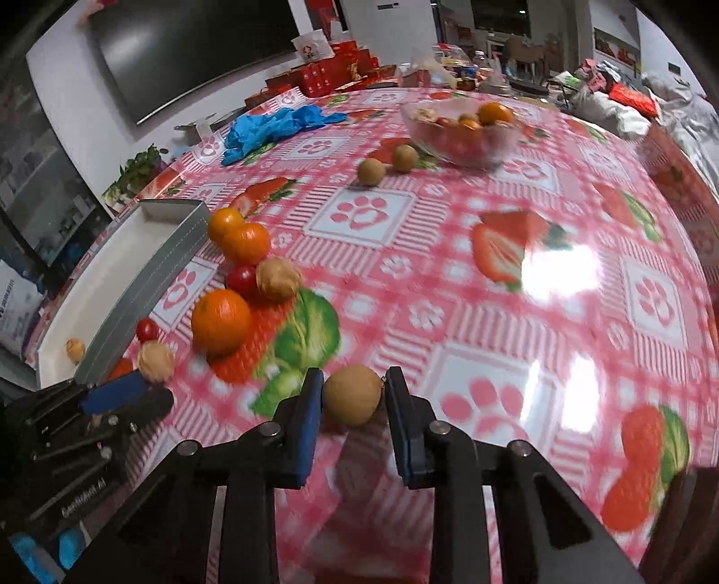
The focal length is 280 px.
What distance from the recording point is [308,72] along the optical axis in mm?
1415

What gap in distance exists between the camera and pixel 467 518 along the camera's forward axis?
0.04m

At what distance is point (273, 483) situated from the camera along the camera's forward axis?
0.06m

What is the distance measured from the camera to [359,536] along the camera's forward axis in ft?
0.30

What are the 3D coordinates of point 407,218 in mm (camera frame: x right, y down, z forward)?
(42, -67, 196)

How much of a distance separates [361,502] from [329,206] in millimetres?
215

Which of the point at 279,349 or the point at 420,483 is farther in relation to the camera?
the point at 279,349

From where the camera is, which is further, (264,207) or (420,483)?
(264,207)

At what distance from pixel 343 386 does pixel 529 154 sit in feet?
1.02

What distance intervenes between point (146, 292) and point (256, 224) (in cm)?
12.0

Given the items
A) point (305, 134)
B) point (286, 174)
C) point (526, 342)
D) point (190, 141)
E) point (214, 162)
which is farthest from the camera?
point (190, 141)

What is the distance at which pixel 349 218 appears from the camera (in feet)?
0.69

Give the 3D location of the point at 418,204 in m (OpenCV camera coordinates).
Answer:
(0.052, -0.081, 0.204)

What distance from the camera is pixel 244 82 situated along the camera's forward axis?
1584mm

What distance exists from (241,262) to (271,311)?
48 millimetres

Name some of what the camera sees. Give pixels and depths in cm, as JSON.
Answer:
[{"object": "round tan longan", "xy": [353, 395], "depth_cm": 10.5}]

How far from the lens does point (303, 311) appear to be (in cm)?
16.7

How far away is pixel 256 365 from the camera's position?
0.15 m
